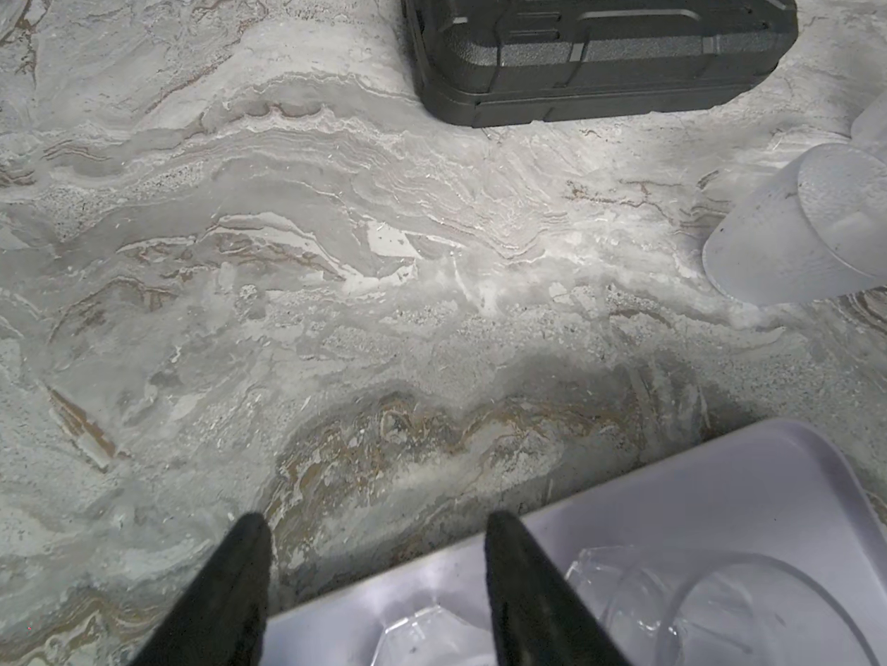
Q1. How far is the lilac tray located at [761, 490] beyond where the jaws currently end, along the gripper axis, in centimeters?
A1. Looks like 11.9 centimeters.

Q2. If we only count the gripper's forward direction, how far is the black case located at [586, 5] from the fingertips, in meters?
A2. About 0.257 meters, forward only.

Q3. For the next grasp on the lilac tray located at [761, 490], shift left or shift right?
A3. right

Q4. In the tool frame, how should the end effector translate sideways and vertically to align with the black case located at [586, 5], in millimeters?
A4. Shift 123 millimeters to the right and 93 millimeters up.

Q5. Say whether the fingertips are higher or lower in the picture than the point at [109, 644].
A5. The fingertips are higher in the picture.

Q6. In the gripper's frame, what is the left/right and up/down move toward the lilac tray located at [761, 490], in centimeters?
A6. To line the gripper up with the lilac tray located at [761, 490] in its own frame, it should move 20.9 centimeters to the right and 13.1 centimeters down.

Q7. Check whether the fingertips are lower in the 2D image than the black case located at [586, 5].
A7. Yes.

